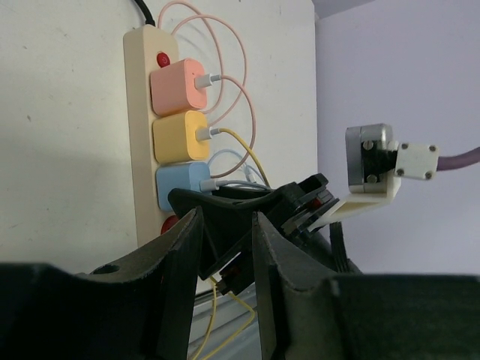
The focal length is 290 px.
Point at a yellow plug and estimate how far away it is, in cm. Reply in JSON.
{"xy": [175, 142], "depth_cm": 25.5}
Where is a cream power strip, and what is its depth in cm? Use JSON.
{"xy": [151, 48], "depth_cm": 27.5}
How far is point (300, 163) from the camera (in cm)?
68.1
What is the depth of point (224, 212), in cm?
22.5
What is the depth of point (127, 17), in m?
0.289
